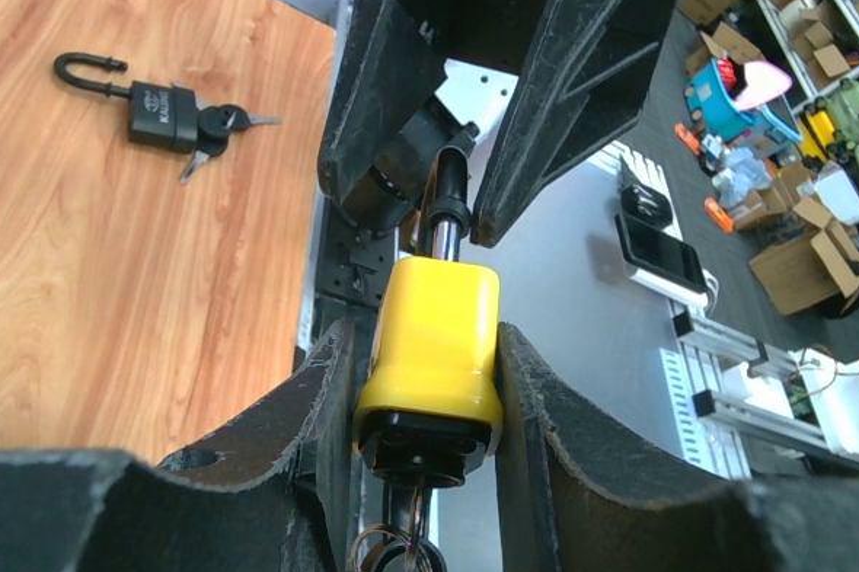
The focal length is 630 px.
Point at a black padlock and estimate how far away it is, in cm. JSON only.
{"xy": [160, 105], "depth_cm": 48.7}
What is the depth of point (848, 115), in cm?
360.9
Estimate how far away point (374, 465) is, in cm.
11.6
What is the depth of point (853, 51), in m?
3.77
